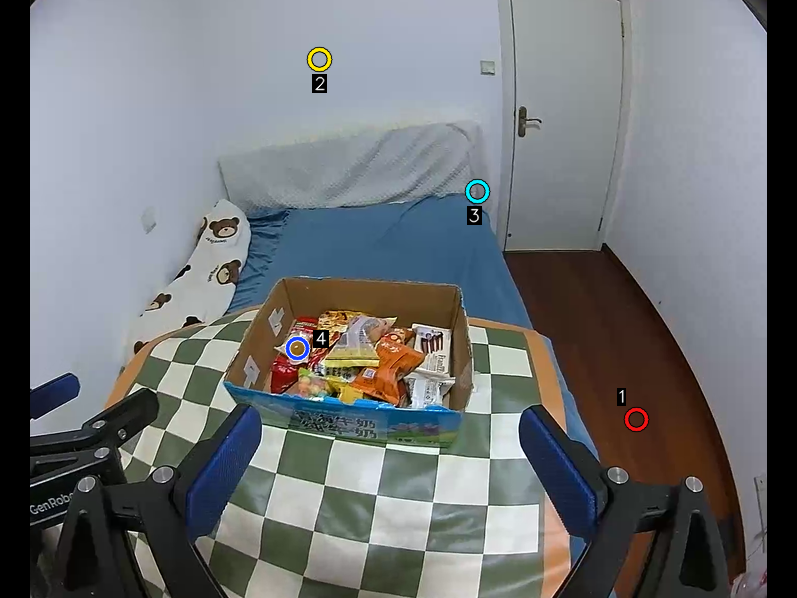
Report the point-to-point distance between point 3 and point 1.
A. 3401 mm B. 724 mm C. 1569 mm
C.
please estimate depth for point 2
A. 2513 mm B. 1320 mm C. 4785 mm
B.
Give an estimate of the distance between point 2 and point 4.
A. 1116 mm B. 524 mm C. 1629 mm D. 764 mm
C.
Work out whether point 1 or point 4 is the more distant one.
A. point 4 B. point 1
B.
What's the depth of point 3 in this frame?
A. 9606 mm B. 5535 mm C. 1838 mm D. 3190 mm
C.
